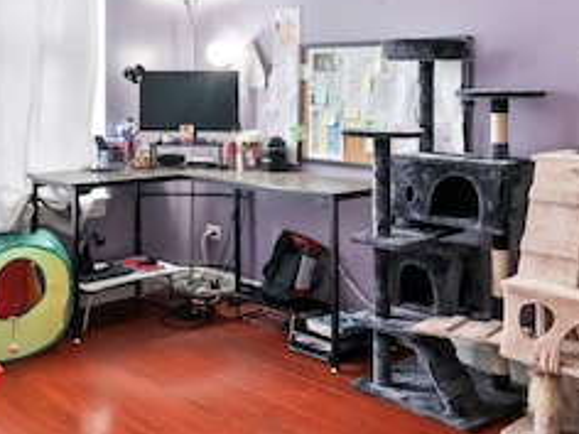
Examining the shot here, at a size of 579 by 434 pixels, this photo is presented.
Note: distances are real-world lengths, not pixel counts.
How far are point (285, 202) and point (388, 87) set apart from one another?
2.78ft

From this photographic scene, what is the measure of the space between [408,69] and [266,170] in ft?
2.81

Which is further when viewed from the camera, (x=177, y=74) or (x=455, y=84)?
(x=177, y=74)

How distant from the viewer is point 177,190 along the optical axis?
13.5ft

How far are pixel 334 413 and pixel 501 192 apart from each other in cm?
98

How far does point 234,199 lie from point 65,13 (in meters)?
1.35

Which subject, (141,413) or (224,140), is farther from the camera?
(224,140)

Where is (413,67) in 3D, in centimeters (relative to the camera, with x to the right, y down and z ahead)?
(53, -67, 321)

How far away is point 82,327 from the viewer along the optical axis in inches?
132

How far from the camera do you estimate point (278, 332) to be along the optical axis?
3.58m

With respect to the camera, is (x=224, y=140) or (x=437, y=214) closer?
(x=437, y=214)

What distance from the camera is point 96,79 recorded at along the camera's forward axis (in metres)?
3.66

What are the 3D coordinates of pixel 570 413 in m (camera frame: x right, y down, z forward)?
(0.92, 0.63, 2.80)

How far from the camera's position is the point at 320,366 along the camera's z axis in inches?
125

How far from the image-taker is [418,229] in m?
2.94

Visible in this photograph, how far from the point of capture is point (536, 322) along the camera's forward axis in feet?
8.87

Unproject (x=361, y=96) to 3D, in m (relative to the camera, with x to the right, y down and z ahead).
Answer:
(0.32, -0.57, 3.41)

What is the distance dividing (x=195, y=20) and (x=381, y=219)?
186 centimetres

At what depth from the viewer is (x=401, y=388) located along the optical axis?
294 centimetres

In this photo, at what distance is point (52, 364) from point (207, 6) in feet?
6.98

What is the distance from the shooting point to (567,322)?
2456 mm
